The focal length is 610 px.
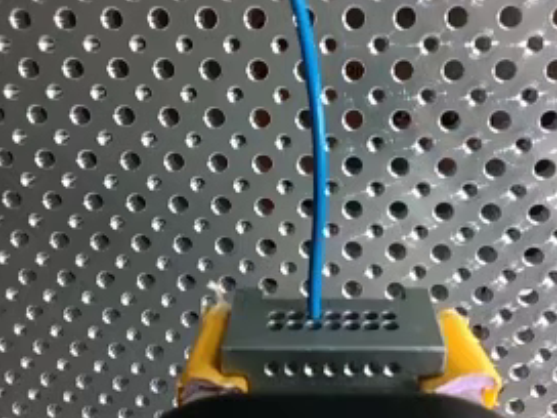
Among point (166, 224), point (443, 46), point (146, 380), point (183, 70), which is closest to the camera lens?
point (443, 46)

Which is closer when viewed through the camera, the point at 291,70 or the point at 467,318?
the point at 291,70

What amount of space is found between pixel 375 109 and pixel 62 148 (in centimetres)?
14.1

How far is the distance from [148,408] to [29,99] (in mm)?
165

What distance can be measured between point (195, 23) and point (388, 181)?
0.103 metres

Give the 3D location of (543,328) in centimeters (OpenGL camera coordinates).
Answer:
(12.3, -5.5, -27.6)

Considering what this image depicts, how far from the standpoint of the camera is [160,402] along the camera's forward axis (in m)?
0.326

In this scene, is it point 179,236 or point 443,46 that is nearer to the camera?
point 443,46

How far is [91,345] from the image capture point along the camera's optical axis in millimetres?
321

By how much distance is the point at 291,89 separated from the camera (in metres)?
0.261

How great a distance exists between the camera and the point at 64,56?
0.274 m

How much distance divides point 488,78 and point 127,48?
0.490 ft

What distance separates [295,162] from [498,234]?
0.095m

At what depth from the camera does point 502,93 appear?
247mm

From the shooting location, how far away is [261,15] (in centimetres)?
25.9

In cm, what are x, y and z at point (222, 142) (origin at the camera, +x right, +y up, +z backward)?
(-2.4, 2.9, -27.4)

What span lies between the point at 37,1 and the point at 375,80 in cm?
14.4

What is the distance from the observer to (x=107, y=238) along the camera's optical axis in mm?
304

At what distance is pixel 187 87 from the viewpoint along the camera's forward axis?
26.9 cm

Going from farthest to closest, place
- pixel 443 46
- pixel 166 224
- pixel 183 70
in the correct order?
pixel 166 224
pixel 183 70
pixel 443 46

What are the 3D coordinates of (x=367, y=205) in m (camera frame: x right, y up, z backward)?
(0.040, 0.001, -0.272)

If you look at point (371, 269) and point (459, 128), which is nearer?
point (459, 128)

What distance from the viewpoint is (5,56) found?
0.279 m
